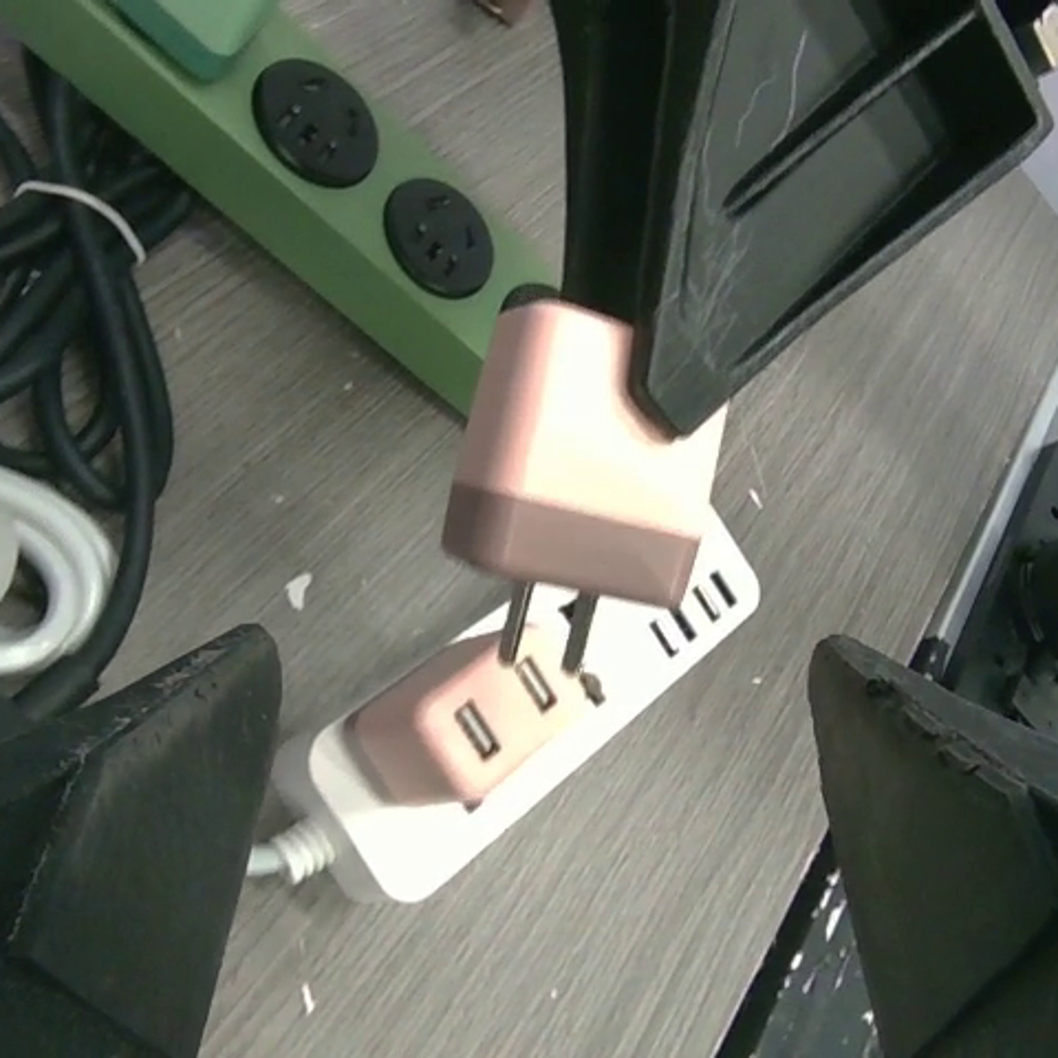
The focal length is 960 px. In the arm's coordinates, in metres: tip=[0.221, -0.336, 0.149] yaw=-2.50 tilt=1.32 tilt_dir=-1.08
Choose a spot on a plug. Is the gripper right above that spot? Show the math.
Plug: pixel (580, 494)
Where the gripper would land: (398, 723)
Offset right in the picture ≈ 0.003 m
Offset up in the picture ≈ 0.024 m
Picture right, in the arm's axes = (cos(yaw), sin(yaw)) = (cos(-2.50), sin(-2.50)) = (-0.801, -0.598)
Picture up, in the arm's axes = (-sin(yaw), cos(yaw)) = (0.598, -0.801)
Move = offset right × picture right + offset up × picture up = 0.003 × (-0.801, -0.598) + 0.024 × (0.598, -0.801) = (0.012, -0.021) m
Target = tip + move = (0.221, -0.336) + (0.012, -0.021) = (0.233, -0.357) m
Length of the move = √(0.012² + (-0.021)²) = 0.024 m
Lined up (within 0.02 m)? 0.024 ≥ 0.02, so no
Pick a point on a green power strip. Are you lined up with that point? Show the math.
Green power strip: pixel (314, 221)
Where the gripper would land: (398, 723)
Offset right in the picture ≈ -0.027 m
Offset up in the picture ≈ 0.135 m
Picture right, in the arm's axes = (cos(yaw), sin(yaw)) = (cos(-2.50), sin(-2.50)) = (-0.801, -0.598)
Picture up, in the arm's axes = (-sin(yaw), cos(yaw)) = (0.598, -0.801)
Move = offset right × picture right + offset up × picture up = -0.027 × (-0.801, -0.598) + 0.135 × (0.598, -0.801) = (0.102, -0.092) m
Target = tip + move = (0.221, -0.336) + (0.102, -0.092) = (0.323, -0.428) m
Length of the move = √(0.102² + (-0.092)²) = 0.137 m
Lined up (within 0.02 m)? 0.137 ≥ 0.02, so no
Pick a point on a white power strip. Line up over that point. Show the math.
White power strip: pixel (404, 847)
Where the gripper would land: (398, 723)
Offset right in the picture ≈ 0.018 m
Offset up in the picture ≈ -0.021 m
Picture right, in the arm's axes = (cos(yaw), sin(yaw)) = (cos(-2.50), sin(-2.50)) = (-0.801, -0.598)
Picture up, in the arm's axes = (-sin(yaw), cos(yaw)) = (0.598, -0.801)
Move = offset right × picture right + offset up × picture up = 0.018 × (-0.801, -0.598) + (-0.021) × (0.598, -0.801) = (-0.027, 0.006) m
Target = tip + move = (0.221, -0.336) + (-0.027, 0.006) = (0.194, -0.330) m
Length of the move = √((-0.027)² + 0.006²) = 0.028 m
Lined up to begin with (within 0.02 m)? 0.028 ≥ 0.02, so no
